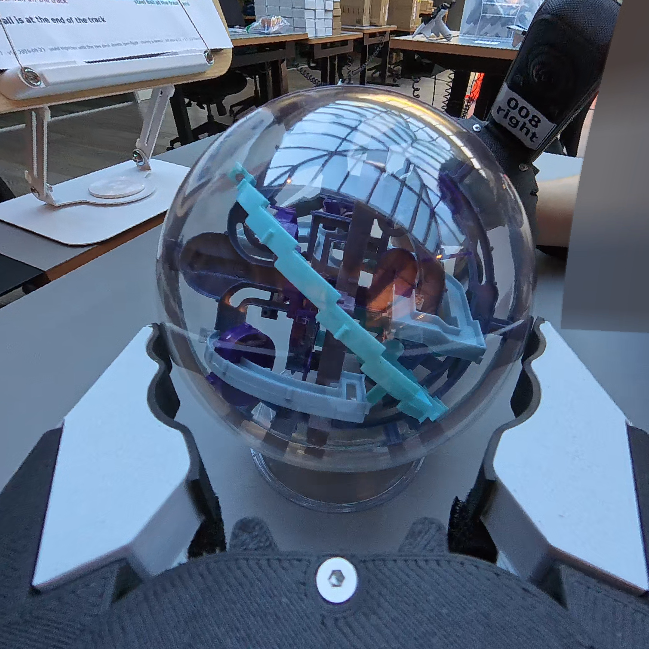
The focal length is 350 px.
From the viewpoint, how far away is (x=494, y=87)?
5.698ft

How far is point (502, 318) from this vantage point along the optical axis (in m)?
0.110

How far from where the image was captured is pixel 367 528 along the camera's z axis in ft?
0.564

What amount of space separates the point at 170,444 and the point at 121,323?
0.248m

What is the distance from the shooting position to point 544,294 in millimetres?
321

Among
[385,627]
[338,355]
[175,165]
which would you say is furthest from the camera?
[175,165]

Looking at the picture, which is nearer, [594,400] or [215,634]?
[215,634]

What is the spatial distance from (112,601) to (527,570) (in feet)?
0.222

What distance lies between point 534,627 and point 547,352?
7.6cm

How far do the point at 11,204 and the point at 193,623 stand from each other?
0.545 meters

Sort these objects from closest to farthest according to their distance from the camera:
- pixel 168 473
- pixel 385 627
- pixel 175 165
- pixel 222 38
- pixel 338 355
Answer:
pixel 385 627
pixel 168 473
pixel 338 355
pixel 222 38
pixel 175 165

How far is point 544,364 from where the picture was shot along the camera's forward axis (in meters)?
0.093

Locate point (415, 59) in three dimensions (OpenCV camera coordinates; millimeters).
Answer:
(446, -1256, 1683)

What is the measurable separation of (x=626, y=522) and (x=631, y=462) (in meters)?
0.015

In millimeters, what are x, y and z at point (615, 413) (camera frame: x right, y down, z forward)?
(69, 21, 76)

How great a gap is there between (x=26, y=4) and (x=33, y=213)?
7.99 inches

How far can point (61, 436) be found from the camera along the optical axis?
81 mm

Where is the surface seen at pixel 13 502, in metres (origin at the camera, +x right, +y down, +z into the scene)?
(-0.057, 0.034, 0.068)

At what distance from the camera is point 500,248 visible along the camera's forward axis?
11.2cm

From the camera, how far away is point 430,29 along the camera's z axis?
1.582 m

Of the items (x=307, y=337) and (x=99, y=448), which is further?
(x=307, y=337)

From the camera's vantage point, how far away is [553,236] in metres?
0.345
